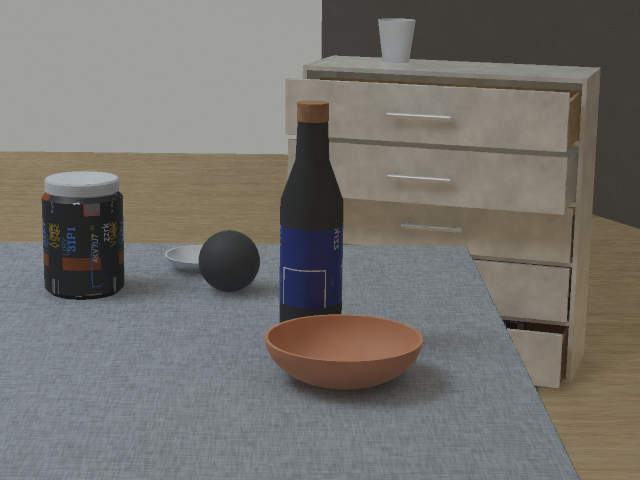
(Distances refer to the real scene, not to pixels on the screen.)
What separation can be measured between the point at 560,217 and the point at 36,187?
2.692 m

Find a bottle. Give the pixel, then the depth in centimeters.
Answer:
(311, 223), 130.5 centimeters

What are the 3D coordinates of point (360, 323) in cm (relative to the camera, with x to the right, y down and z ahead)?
(3.8, 7.8, 130.5)

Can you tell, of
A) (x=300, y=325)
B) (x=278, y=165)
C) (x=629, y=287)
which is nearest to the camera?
(x=300, y=325)

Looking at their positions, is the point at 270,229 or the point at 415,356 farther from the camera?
the point at 270,229

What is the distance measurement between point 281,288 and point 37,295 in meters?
0.313

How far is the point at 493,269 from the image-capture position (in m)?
3.105

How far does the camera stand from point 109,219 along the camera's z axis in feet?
4.849

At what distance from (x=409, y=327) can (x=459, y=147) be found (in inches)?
76.44

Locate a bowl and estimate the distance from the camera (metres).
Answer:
[343, 345], 1.300 metres

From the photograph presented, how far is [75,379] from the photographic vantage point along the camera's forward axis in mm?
1239

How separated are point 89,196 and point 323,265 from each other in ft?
0.959

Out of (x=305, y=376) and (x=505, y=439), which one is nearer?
(x=505, y=439)

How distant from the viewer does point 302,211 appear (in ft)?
4.277

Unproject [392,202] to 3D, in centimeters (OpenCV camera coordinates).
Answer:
(16.2, -8.4, 314.3)

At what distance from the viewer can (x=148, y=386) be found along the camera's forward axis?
1223mm

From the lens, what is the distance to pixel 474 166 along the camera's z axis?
2934 mm

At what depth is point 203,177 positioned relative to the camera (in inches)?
214.55

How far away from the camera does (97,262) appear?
147.9cm
